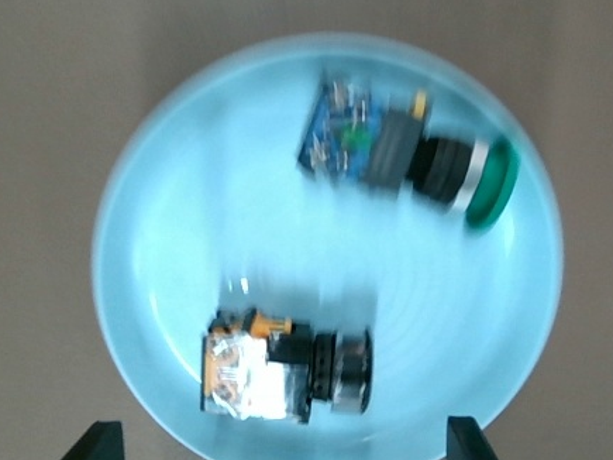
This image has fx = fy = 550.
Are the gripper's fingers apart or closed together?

Apart

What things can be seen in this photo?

A light blue plate holding two push-button switches, one with a green cap, and two dark gripper fingertips at the bottom edge.

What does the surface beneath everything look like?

Plain and greyish brown

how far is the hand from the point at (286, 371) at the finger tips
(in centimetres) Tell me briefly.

Around 5.0 cm to the point at (286, 371).

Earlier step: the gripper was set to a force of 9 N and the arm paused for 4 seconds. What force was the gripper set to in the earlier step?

9 N

